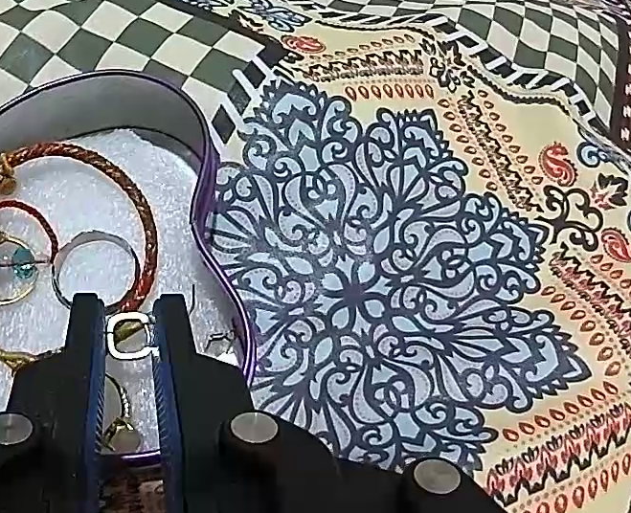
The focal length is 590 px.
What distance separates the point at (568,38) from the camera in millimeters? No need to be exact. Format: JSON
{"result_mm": 245}
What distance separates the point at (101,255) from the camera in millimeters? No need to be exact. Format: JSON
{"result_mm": 137}
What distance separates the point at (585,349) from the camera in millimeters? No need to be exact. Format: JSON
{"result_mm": 158}
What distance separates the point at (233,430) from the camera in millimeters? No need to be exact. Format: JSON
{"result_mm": 81}
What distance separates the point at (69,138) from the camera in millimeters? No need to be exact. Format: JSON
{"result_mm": 147}
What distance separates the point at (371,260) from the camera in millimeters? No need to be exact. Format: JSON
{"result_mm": 172}
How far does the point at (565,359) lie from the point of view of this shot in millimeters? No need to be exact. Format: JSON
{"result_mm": 156}
